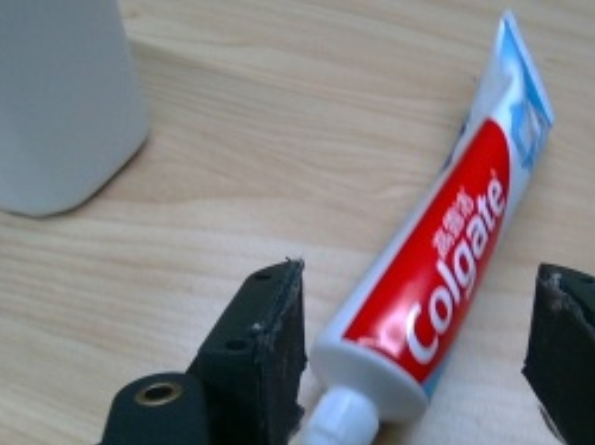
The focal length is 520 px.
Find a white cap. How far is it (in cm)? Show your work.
Pixel: (339, 434)
Edge pixels: (312, 414), (369, 443)
Size in pixels = sqrt((369 - 312)^2 + (443 - 414)^2) = 64 px
Actual size: about 1.7 cm
Depth = focal length * actual size / size in pixels = 520 * 1.7 / 64 = 13.8 cm
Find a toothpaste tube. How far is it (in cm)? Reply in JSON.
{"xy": [381, 348], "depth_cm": 13.5}
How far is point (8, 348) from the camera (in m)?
0.163
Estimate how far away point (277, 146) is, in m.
0.230
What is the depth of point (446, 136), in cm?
24.6
